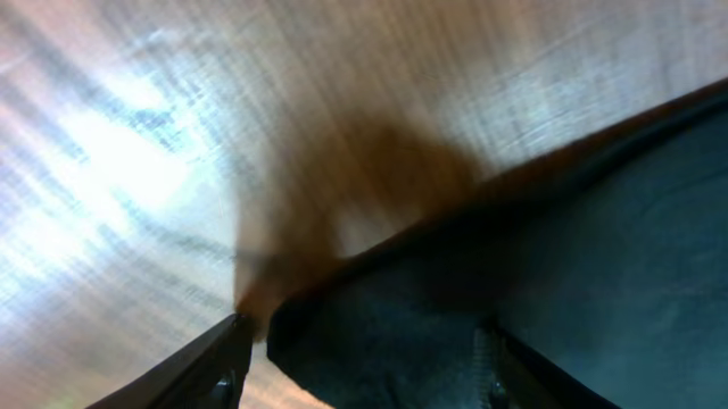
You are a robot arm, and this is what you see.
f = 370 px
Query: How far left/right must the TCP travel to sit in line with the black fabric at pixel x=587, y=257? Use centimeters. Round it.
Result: 5 to the right
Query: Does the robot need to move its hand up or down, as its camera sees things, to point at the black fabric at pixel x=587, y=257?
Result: up
